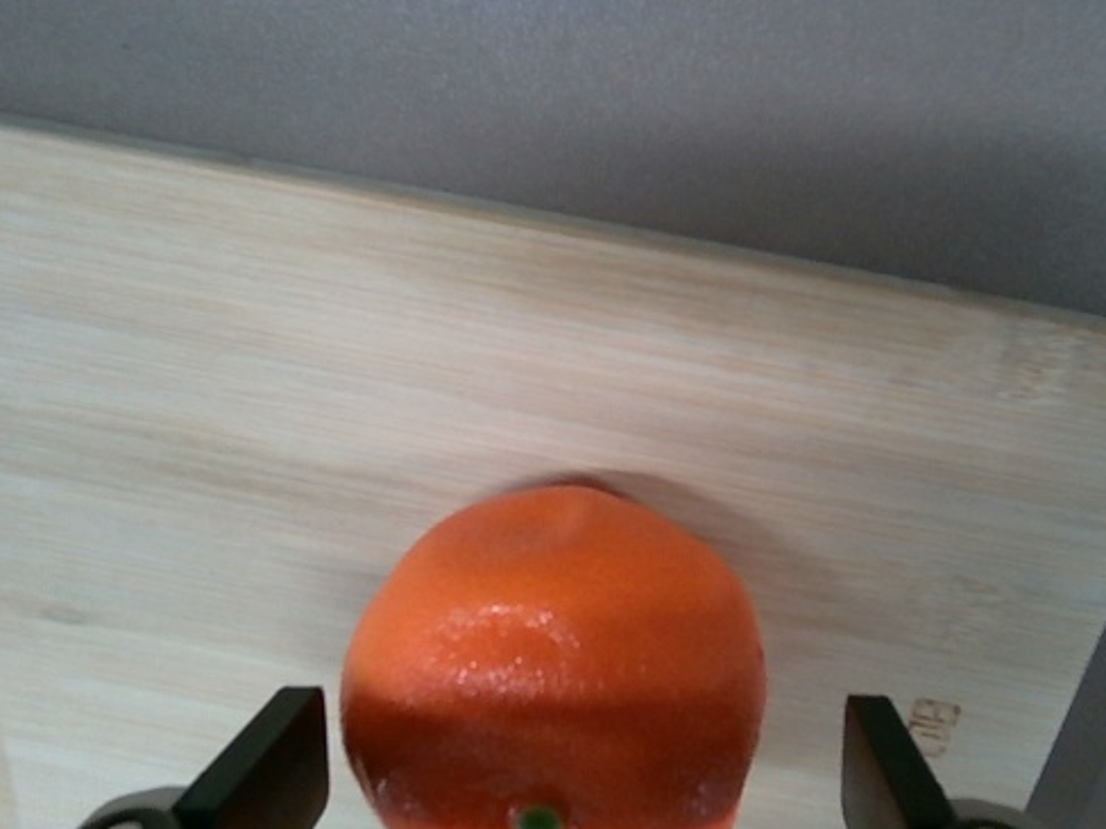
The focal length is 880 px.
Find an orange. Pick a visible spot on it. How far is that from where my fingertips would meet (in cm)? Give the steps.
Where the fingertips would meet: at (586, 742), depth ≈ 16.4 cm
Orange: at (558, 703), depth ≈ 13.2 cm
Forward = object depth - fingertip depth = 13.2 - 16.4 = -3.2 cm
Right of the fingertips ≈ -0.2 cm
Down from the fingertips ≈ -1.8 cm
Total distance = √(forward² + right² + down²) = √((-3.2)² + (-0.2)² + (-1.8)²) = 3.7 cm
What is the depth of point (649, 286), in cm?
16.2
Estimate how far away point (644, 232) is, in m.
0.169
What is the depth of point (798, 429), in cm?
17.0
